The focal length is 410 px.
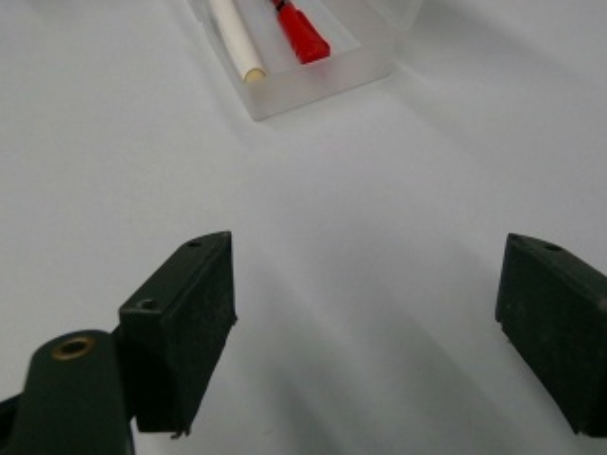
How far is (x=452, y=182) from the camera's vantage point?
0.148m

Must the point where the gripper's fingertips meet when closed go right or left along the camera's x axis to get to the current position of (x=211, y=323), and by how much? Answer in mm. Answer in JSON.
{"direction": "left", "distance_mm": 33}

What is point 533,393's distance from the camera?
0.351ft

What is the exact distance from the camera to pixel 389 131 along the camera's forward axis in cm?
16.6

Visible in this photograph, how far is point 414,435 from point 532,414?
0.104 feet

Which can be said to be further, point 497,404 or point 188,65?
point 188,65

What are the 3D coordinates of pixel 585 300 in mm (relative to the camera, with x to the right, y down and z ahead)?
(47, 12, 65)

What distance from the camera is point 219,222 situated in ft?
0.489

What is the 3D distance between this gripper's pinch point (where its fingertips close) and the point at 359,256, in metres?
0.024

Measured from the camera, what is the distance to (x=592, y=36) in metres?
0.188

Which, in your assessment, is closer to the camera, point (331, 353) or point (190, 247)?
point (190, 247)

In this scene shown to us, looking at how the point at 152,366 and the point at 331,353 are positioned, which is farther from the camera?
the point at 331,353

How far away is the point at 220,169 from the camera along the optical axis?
0.534 ft

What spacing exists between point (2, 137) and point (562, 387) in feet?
0.733

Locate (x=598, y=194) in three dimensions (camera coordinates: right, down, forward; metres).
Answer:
(0.104, -0.012, 0.139)

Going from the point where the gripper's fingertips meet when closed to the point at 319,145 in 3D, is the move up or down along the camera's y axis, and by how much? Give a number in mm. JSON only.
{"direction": "up", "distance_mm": 42}

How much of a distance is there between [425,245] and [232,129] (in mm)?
94

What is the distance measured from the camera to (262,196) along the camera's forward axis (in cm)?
15.4

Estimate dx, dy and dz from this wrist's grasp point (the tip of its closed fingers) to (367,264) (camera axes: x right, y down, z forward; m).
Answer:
(0.006, 0.004, 0.022)

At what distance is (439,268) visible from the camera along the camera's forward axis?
0.130 meters

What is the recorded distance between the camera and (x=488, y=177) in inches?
5.83

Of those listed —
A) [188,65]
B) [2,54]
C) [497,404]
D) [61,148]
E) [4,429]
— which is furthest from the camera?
[2,54]

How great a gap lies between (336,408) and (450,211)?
76mm

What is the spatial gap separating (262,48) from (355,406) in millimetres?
170

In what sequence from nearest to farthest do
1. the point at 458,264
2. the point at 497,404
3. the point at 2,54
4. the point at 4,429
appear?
the point at 4,429 < the point at 497,404 < the point at 458,264 < the point at 2,54

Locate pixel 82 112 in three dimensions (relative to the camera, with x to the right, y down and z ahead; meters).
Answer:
(-0.100, -0.052, 0.191)

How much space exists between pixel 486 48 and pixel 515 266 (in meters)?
0.146
